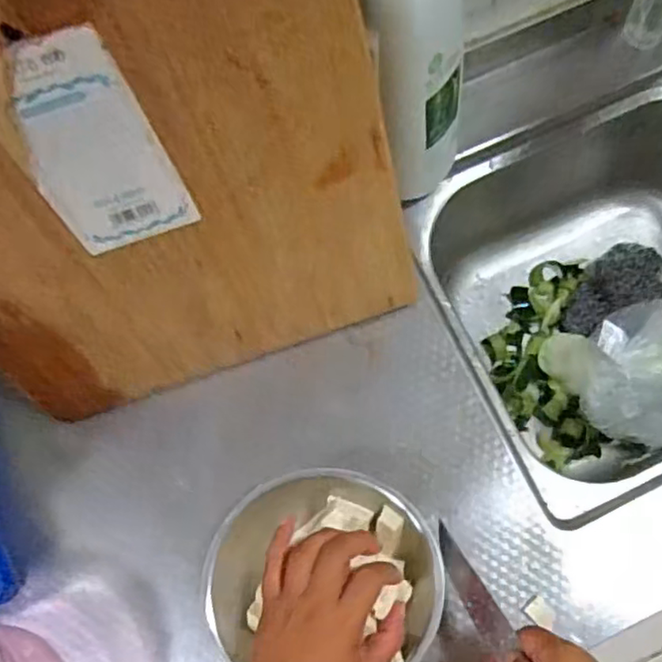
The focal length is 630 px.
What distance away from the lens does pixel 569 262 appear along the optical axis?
784mm

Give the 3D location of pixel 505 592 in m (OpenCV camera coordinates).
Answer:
(0.149, 0.223, 0.497)

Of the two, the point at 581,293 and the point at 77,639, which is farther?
the point at 581,293

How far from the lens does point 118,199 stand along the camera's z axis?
0.464 m

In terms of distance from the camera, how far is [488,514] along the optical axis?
52.2 centimetres

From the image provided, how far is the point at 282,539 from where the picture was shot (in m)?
0.463

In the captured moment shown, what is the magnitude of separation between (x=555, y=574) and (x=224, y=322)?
1.167 feet

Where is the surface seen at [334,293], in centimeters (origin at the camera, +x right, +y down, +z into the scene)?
(0.7, -2.8, 56.3)

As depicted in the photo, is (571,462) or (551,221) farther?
(551,221)

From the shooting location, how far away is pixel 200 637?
20.99 inches

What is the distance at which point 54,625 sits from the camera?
0.557m

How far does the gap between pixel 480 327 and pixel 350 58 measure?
43.2cm

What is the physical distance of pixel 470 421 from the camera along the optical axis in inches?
21.81

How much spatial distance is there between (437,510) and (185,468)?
22.6 cm

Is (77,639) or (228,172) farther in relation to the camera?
(77,639)

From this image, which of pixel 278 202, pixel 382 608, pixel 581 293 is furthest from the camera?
pixel 581 293

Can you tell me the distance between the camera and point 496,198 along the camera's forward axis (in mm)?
748

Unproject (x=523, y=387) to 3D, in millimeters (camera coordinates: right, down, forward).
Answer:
(230, 67, 725)

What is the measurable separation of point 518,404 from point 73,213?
484mm

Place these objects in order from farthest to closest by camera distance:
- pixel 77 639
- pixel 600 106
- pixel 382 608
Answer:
1. pixel 600 106
2. pixel 77 639
3. pixel 382 608

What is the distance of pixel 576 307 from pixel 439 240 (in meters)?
0.184

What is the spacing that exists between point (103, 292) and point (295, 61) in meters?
0.219

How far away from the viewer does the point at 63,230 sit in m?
0.474
